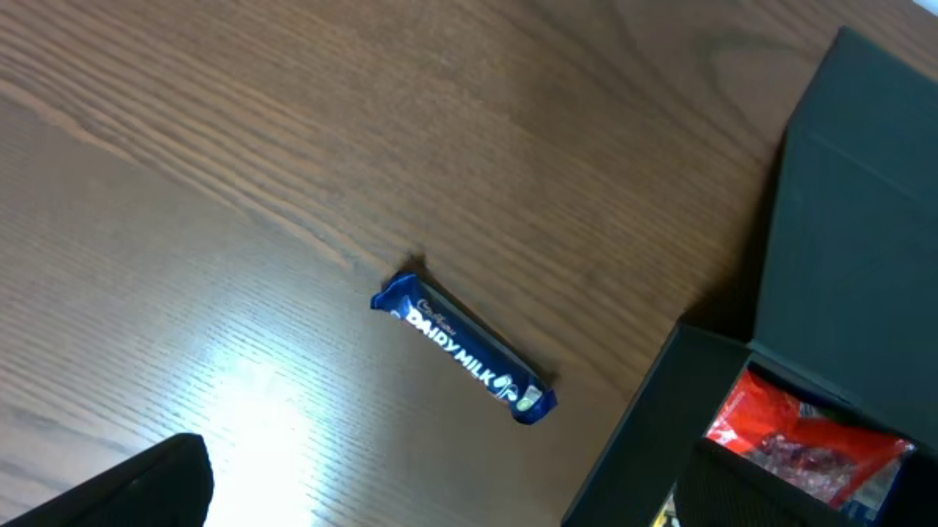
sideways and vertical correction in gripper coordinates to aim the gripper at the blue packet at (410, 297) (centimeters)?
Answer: Shift 1.9cm left and 8.3cm down.
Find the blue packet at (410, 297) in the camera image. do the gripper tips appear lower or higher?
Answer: In the camera image, the gripper tips appear lower than the blue packet at (410, 297).
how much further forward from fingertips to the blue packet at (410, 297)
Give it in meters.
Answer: Approx. 0.226m.
